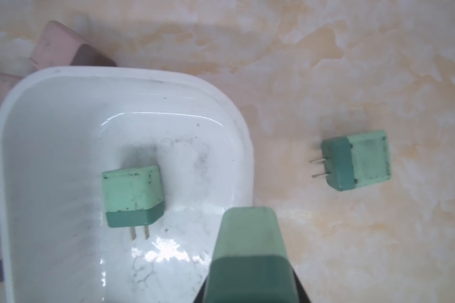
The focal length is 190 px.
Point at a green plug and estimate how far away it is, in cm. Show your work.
Location: (356, 156)
Endpoints: (346, 136), (354, 188)
Span in pixels = √((354 − 346)² + (188 − 136)²) = 53 px
True span ≈ 4.0 cm
Distance from the camera = focal length × true span ÷ span in pixels = 190 × 4.0 ÷ 53 = 14.3 cm
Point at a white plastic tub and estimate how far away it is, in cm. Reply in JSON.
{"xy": [95, 287], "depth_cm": 19.9}
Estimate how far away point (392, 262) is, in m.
0.193
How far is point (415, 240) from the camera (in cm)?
19.0
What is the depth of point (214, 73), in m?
0.175
